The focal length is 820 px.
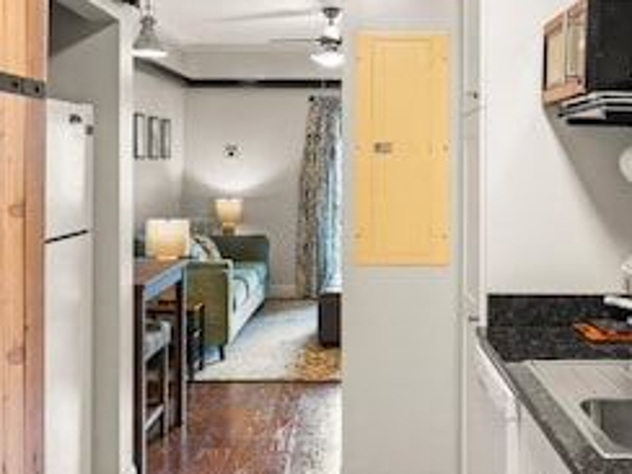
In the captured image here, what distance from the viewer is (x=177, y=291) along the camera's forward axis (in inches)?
185

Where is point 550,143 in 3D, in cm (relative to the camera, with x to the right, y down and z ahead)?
(76, -31, 263)

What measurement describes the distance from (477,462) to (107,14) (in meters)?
2.16

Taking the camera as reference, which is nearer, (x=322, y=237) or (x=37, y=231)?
(x=37, y=231)

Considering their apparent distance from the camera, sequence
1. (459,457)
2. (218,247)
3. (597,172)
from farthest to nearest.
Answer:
(218,247) > (459,457) > (597,172)

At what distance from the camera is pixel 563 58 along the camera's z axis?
2356 millimetres

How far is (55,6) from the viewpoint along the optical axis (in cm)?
325

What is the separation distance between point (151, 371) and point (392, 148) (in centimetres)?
210

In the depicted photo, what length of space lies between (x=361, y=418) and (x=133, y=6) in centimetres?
197

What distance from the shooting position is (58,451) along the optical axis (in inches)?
120

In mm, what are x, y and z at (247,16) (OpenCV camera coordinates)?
(-593, -1937, 7111)

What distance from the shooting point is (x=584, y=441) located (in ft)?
5.34

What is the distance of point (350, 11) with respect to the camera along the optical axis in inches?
128

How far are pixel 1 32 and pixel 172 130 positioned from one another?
7.00 m

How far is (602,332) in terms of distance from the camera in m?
2.50

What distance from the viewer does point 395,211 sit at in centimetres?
328

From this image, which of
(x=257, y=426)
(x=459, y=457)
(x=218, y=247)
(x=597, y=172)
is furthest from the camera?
(x=218, y=247)

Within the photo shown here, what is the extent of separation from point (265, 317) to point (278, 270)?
4.81 feet

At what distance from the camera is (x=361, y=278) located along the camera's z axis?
10.9ft

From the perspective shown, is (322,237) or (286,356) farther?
(322,237)

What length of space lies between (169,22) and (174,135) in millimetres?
2007

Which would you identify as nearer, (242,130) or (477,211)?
(477,211)

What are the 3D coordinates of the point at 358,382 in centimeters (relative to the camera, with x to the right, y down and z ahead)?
(18, 57, 335)
